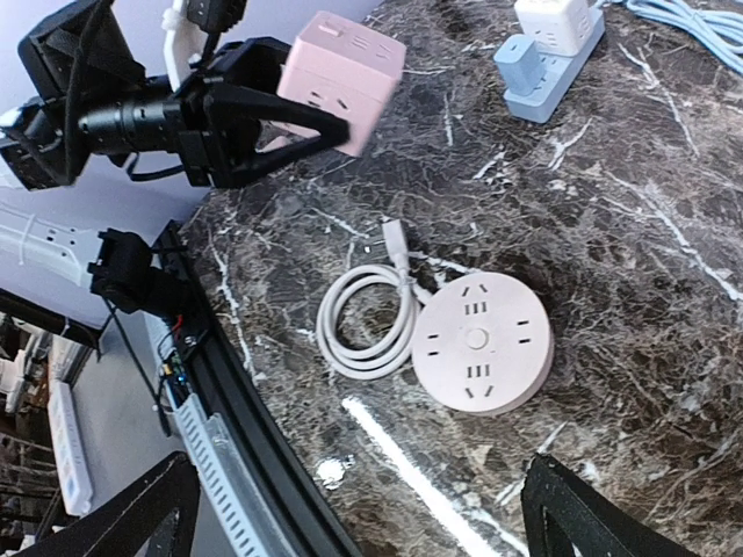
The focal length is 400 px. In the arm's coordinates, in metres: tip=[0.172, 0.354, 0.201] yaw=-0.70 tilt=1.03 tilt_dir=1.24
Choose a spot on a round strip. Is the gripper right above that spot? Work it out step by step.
Round strip: at (482, 345)
Spot straight below the gripper: (509, 467)
Error right in the image ~ -0.005 m
Error up in the image ~ 0.083 m
Image right, in the arm's axes = (cos(yaw), sin(yaw)) = (cos(-0.70), sin(-0.70)) = (0.765, -0.644)
Image up, in the arm's axes = (-sin(yaw), cos(yaw)) = (0.644, 0.765)
Move = error right * image right + error up * image up = -0.005 * (0.765, -0.644) + 0.083 * (0.644, 0.765) = (0.050, 0.067) m
Goal = tip + move = (0.172, 0.354) + (0.050, 0.067) = (0.222, 0.421) m
Length of the move = sqrt(0.050**2 + 0.067**2) = 0.084 m
Lined up (within 0.02 m)? 0.084 >= 0.02, so no
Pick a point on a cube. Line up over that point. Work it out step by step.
Cube: at (340, 70)
Spot straight below the gripper: (509, 467)
Error right in the image ~ -0.015 m
Error up in the image ~ 0.189 m
Image right, in the arm's axes = (cos(yaw), sin(yaw)) = (cos(-0.70), sin(-0.70)) = (0.765, -0.644)
Image up, in the arm's axes = (-sin(yaw), cos(yaw)) = (0.644, 0.765)
Move = error right * image right + error up * image up = -0.015 * (0.765, -0.644) + 0.189 * (0.644, 0.765) = (0.110, 0.154) m
Goal = tip + move = (0.172, 0.354) + (0.110, 0.154) = (0.282, 0.508) m
Length of the move = sqrt(0.110**2 + 0.154**2) = 0.189 m
Lined up already (within 0.02 m)? 0.189 >= 0.02, so no
